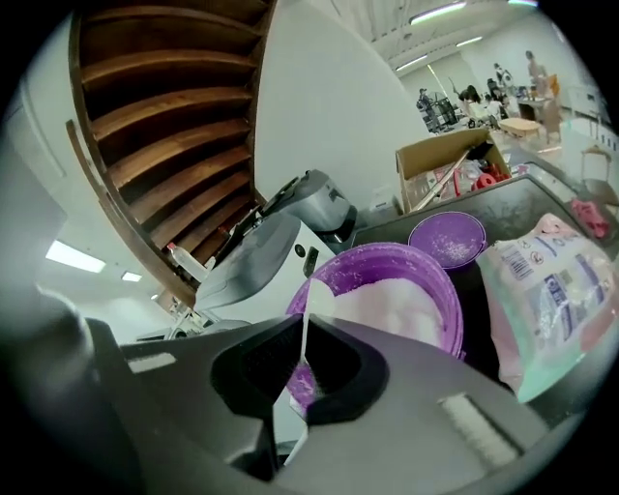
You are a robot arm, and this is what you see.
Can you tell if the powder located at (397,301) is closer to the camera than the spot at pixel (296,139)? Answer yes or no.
Yes
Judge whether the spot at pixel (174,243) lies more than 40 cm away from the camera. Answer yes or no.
Yes
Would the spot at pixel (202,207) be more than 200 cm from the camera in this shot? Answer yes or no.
No
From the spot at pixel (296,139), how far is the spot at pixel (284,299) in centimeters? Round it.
About 127 cm
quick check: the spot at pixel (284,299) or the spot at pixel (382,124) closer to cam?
The spot at pixel (284,299)
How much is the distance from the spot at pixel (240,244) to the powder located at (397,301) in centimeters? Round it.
About 48 cm
